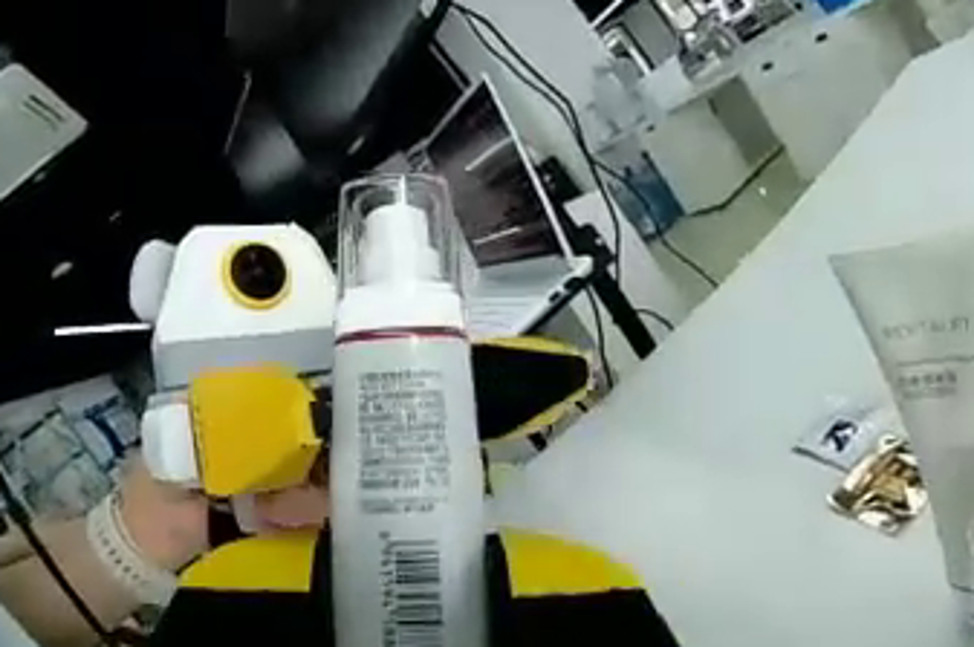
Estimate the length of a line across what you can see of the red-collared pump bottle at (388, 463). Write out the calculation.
True span ~ 2.8 cm
Edges: (330, 464), (481, 462)
Span in the image = sqrt((481 - 330)**2 + (464 - 462)**2) = 151 px
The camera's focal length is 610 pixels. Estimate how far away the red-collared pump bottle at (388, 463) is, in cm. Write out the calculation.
Depth = focal length * true span / span in the image = 610 * 2.8 / 151 = 11.3 cm
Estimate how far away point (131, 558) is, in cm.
24.2
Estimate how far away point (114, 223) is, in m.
4.04
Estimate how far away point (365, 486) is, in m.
0.10
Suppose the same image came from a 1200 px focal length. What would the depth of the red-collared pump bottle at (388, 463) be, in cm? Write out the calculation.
Depth = focal length * true span / span in the image = 1200 * 2.8 / 151 = 22.3 cm
